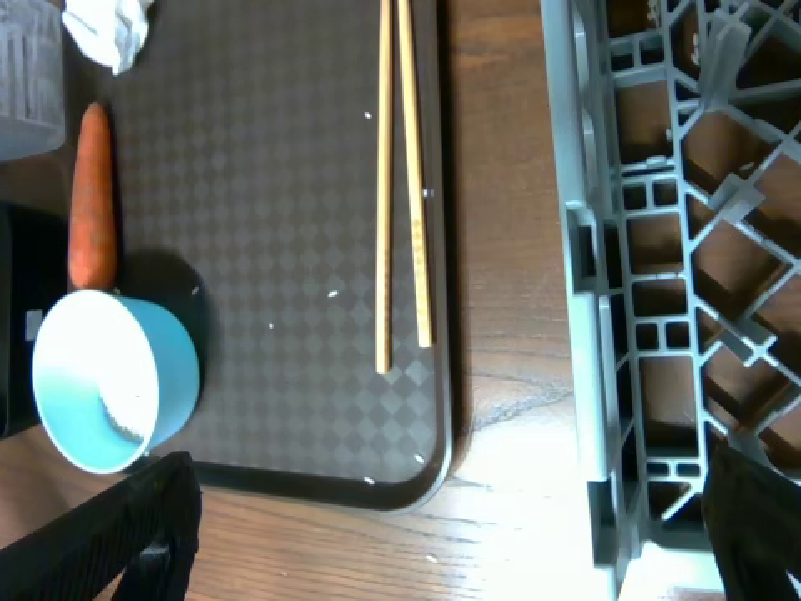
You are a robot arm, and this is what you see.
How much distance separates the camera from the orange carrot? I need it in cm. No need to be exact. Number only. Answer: 38
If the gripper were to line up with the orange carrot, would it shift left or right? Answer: left
